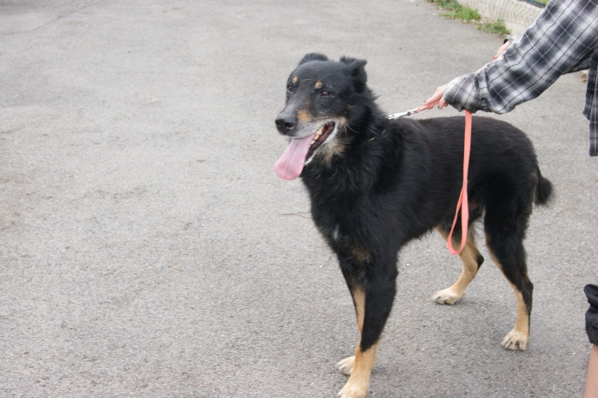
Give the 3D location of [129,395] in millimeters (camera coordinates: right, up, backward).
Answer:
(-907, -1054, -3266)

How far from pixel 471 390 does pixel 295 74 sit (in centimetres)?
205

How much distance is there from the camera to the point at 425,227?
3623 mm

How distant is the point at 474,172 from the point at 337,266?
1386mm

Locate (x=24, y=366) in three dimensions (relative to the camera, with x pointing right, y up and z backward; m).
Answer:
(-1.55, -0.95, -3.43)

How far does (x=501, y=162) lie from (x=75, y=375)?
2716 millimetres

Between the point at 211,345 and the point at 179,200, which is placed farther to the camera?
the point at 179,200

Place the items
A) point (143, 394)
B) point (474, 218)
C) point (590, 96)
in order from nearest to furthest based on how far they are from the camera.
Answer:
1. point (590, 96)
2. point (143, 394)
3. point (474, 218)

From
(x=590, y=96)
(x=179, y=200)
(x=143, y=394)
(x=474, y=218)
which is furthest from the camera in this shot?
(x=179, y=200)

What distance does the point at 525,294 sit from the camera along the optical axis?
12.2ft

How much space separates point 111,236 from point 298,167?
2173 mm

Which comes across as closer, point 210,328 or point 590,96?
point 590,96

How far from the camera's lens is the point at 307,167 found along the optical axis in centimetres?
349

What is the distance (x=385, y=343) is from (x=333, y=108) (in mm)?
1496

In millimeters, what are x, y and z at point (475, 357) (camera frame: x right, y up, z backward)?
(1065, -954, -3670)

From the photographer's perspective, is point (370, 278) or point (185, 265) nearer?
point (370, 278)

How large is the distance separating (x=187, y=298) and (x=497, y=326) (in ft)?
6.76

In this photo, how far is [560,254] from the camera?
4.65 meters

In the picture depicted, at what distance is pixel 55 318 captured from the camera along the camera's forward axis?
3875mm

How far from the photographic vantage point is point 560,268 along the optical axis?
4.49 metres

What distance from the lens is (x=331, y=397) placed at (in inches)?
133

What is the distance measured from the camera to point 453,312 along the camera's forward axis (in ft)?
13.4

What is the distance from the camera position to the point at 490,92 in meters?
2.55
